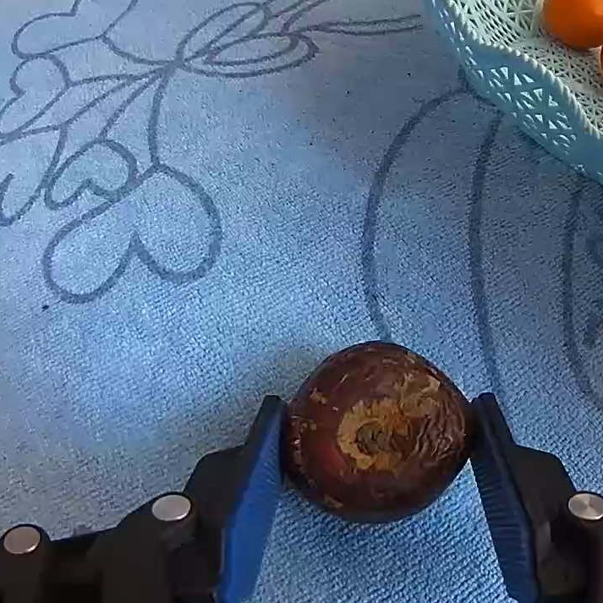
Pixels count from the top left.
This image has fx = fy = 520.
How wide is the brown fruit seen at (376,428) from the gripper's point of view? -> About 3.7 centimetres across.
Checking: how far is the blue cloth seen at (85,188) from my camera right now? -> 16.4 centimetres.
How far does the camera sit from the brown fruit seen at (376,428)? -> The brown fruit seen at (376,428) sits about 10.0 centimetres away.
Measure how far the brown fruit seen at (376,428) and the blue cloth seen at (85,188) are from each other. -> About 13.7 centimetres, straight-line.
